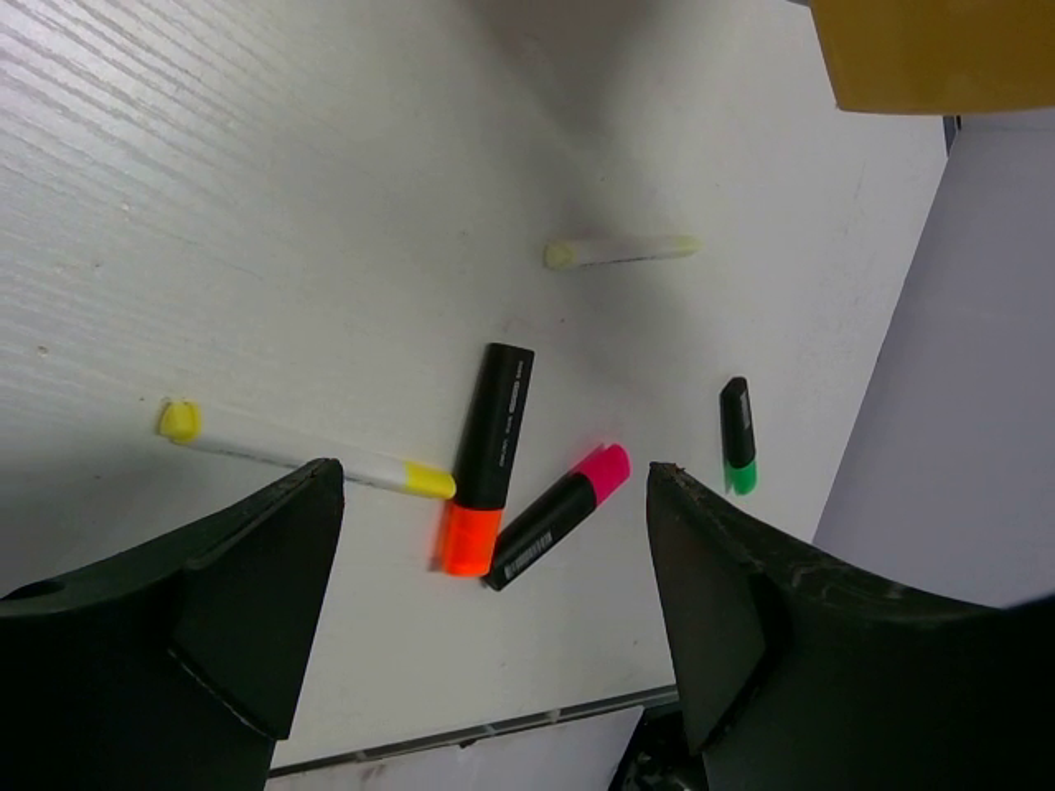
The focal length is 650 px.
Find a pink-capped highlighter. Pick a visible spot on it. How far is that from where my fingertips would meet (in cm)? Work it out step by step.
Where the fingertips would meet: at (491, 474), depth ≈ 14.9 cm
Pink-capped highlighter: at (577, 495), depth ≈ 34.3 cm
Ahead = object depth - fingertip depth = 34.3 - 14.9 = 19.4 cm
Right of the fingertips ≈ 3.8 cm
Down from the fingertips ≈ 3.3 cm
Distance = √(ahead² + right² + down²) = √(19.4² + 3.8² + 3.3²) = 20.0 cm
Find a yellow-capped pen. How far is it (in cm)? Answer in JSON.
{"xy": [210, 429], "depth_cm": 20.1}
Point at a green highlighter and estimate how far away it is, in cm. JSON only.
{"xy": [737, 427], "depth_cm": 48.6}
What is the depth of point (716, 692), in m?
0.097
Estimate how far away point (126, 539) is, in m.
0.192
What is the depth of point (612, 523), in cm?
40.5
